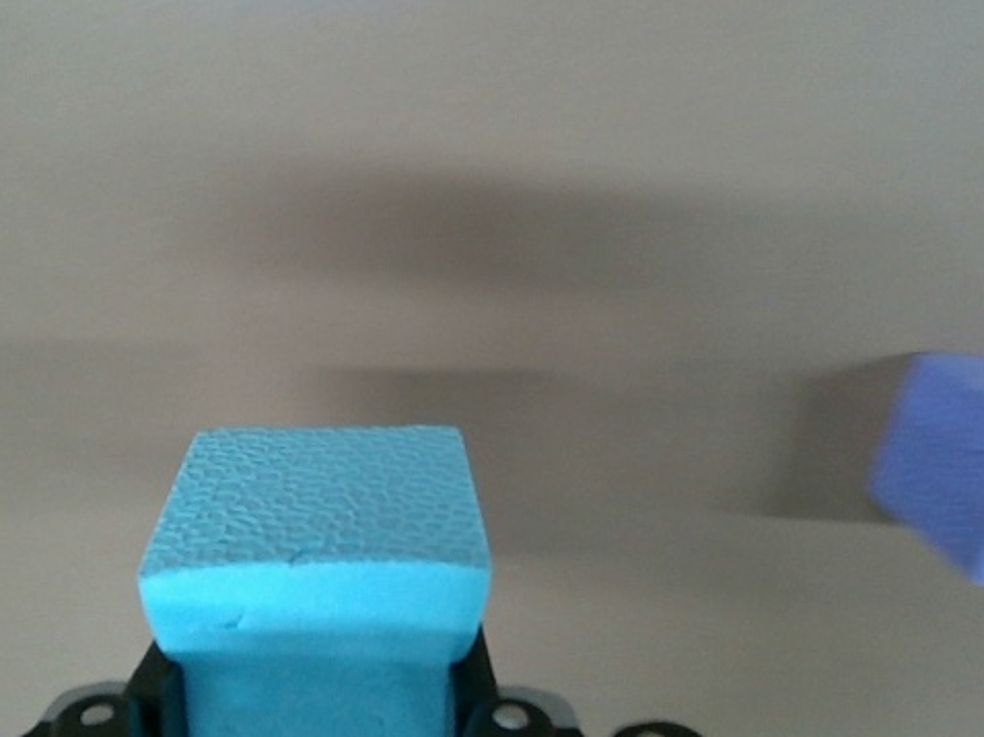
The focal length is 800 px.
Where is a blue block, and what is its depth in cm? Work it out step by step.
Location: (956, 468)
Edge pixels: (953, 355), (953, 560)
Size in the image = 560 - 355 = 205 px
Real size: about 7.1 cm
Distance = focal length * real size / size in the image = 800 * 7.1 / 205 = 27.7 cm
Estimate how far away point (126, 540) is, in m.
0.311
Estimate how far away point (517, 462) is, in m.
0.302
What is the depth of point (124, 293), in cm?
27.4
